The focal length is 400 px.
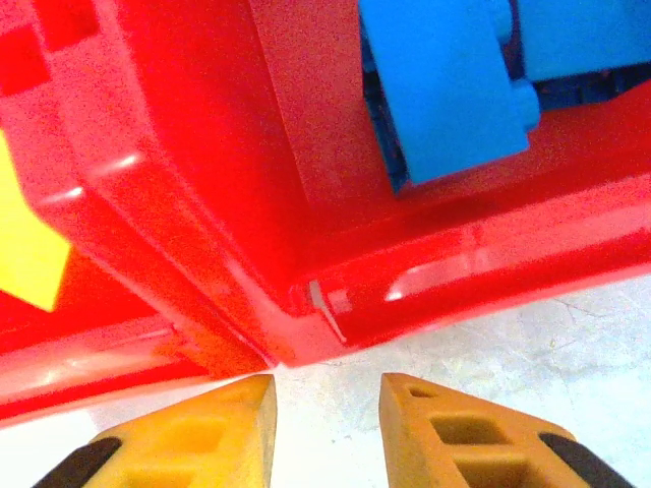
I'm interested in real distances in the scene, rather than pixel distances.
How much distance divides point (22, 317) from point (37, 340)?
0.100 ft

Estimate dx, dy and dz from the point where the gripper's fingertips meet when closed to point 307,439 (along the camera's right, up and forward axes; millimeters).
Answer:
(-6, -27, 34)

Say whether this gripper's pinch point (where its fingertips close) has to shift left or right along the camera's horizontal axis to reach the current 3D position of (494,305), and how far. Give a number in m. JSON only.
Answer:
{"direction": "right", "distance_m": 0.033}

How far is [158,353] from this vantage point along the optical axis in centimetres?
9.0

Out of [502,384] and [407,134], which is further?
[502,384]

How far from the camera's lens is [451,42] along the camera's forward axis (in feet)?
0.211

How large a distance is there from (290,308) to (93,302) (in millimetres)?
68

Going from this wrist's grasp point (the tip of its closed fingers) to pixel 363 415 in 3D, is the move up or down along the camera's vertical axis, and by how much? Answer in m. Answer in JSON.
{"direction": "down", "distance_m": 0.018}

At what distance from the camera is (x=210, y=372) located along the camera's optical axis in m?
0.091

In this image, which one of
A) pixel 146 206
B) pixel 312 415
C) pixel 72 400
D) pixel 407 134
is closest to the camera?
pixel 146 206

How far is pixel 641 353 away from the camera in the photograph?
11.0cm

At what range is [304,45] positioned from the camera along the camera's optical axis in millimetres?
113

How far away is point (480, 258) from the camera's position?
0.243 feet

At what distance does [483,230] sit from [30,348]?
0.103 metres

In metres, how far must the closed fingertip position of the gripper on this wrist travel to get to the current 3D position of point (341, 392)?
0.034

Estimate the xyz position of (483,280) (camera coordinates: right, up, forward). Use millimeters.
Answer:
(31, -7, 77)

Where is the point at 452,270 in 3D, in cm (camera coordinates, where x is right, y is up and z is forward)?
(2.5, -0.5, 7.5)

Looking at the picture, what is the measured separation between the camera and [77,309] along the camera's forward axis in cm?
10.5

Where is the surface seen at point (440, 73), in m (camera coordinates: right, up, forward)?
(0.020, 0.028, 0.065)

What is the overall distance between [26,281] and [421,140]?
0.322 feet

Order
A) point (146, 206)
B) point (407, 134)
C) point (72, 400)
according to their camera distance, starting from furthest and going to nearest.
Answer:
point (72, 400)
point (407, 134)
point (146, 206)

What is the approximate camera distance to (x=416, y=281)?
0.075 metres

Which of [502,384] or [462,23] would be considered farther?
[502,384]

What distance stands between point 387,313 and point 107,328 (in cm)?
6.1

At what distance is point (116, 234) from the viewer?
48 mm

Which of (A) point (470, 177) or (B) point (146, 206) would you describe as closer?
(B) point (146, 206)

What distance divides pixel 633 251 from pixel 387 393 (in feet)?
0.181
